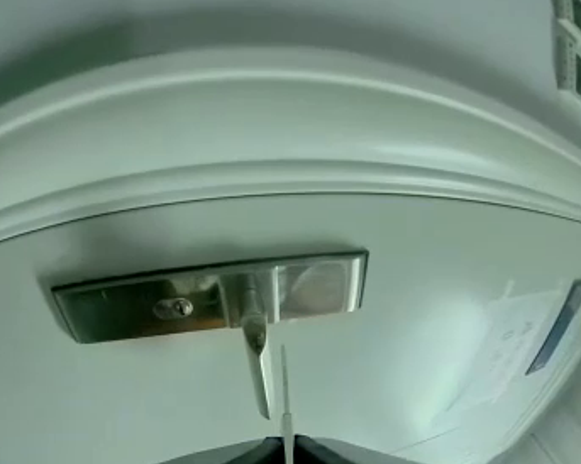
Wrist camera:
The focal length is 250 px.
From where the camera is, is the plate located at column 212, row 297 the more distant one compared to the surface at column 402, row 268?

no

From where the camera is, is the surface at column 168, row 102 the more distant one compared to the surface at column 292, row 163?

no

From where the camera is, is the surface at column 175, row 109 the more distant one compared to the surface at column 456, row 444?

no

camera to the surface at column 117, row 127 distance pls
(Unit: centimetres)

17.3

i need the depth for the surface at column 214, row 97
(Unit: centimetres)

18.2

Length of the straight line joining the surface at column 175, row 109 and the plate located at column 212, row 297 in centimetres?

16.2

